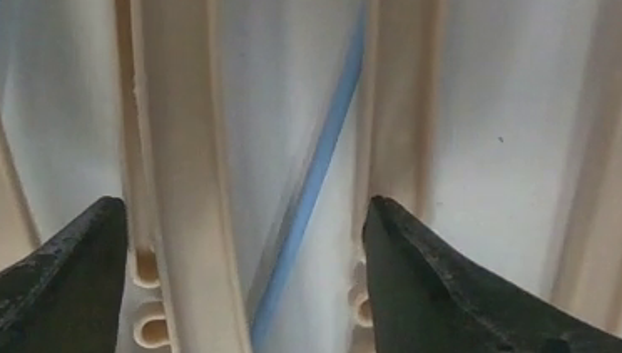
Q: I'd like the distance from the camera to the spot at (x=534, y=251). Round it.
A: 0.17 metres.
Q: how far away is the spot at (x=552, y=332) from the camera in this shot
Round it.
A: 0.08 metres.
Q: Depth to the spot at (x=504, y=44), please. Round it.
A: 0.15 metres.
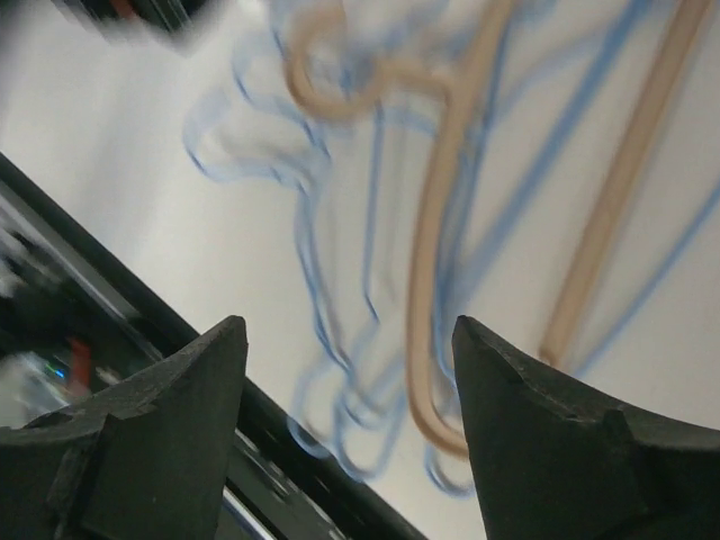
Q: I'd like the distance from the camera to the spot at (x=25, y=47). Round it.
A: 0.51 metres.
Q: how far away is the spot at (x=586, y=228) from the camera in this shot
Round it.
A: 0.28 metres.
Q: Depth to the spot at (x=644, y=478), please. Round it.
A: 0.05 metres.
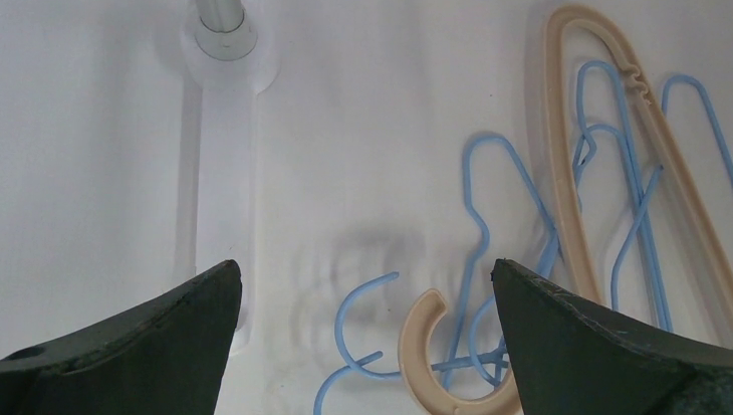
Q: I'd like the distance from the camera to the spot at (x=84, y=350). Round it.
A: 0.07 metres.
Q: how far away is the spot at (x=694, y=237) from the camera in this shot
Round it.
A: 0.29 metres.
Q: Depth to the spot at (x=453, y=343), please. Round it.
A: 0.26 metres.
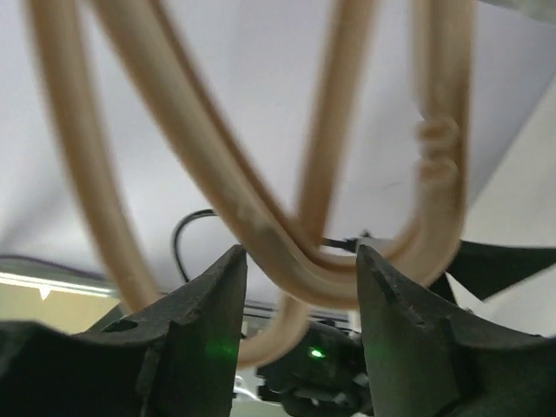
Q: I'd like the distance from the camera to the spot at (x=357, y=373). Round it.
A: 0.30 metres.
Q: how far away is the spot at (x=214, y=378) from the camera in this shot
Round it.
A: 0.09 metres.
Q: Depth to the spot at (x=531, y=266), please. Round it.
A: 0.29 metres.
